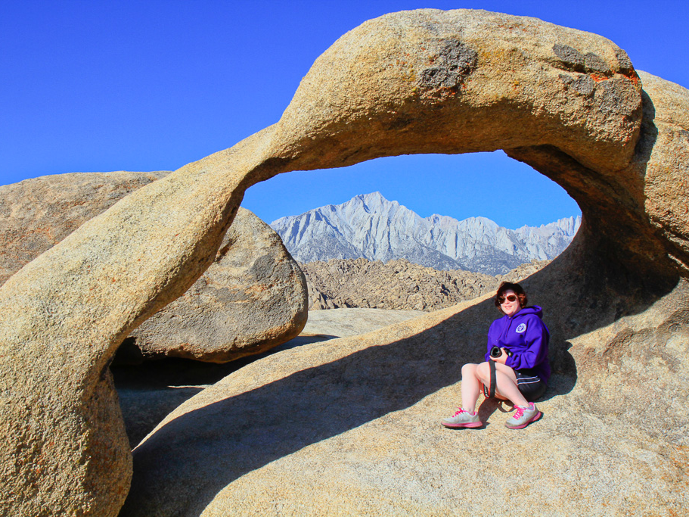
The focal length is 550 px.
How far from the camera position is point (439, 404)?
3.55 metres

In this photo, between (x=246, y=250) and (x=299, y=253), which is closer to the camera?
(x=246, y=250)

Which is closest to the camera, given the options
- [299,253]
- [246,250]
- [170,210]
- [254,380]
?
[170,210]

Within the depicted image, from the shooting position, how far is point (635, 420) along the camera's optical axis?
10.4 feet

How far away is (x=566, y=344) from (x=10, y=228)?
4.80m

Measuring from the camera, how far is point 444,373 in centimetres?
394

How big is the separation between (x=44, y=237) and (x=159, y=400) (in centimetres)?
183

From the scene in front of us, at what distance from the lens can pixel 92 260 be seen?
2.61 metres

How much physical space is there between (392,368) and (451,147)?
69.4 inches

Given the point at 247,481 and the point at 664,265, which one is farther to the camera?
the point at 664,265

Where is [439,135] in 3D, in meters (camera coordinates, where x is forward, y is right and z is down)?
(3.00, 0.52, -0.67)

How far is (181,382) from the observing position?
219 inches

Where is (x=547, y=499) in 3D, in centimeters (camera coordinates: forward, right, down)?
(259, 96, 114)

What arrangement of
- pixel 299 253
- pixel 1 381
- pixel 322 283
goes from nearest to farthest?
1. pixel 1 381
2. pixel 322 283
3. pixel 299 253

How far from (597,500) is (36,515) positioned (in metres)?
2.55

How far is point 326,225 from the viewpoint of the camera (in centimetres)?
6760

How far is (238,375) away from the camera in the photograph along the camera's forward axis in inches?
176

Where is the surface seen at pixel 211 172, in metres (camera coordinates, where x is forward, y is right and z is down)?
(3.01, -0.74, -0.47)

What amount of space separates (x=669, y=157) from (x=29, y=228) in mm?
5044

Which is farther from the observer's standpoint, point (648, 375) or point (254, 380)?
point (254, 380)

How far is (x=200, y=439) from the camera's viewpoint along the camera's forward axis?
10.9 ft

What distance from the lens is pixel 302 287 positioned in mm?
5314

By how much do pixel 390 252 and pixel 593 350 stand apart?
5974 cm
